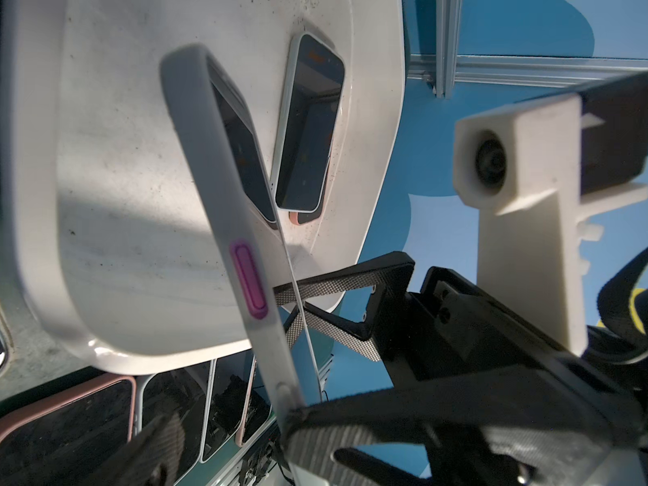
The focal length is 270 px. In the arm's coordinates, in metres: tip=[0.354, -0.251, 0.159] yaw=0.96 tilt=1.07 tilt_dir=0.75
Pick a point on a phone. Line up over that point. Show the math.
Phone: pixel (316, 66)
Where the gripper would land: (79, 279)
Error right in the image ~ 0.237 m
Error up in the image ~ 0.080 m
Image right, in the arm's axes = (cos(yaw), sin(yaw)) = (cos(0.96), sin(0.96)) = (0.574, 0.819)
Image up, in the arm's axes = (-sin(yaw), cos(yaw)) = (-0.819, 0.574)
Move = error right * image right + error up * image up = 0.237 * (0.574, 0.819) + 0.080 * (-0.819, 0.574) = (0.071, 0.240) m
Goal = tip + move = (0.354, -0.251) + (0.071, 0.240) = (0.425, -0.011) m
Distance to move = sqrt(0.071**2 + 0.240**2) = 0.250 m
Lined up already (within 0.02 m)? 0.250 >= 0.02, so no
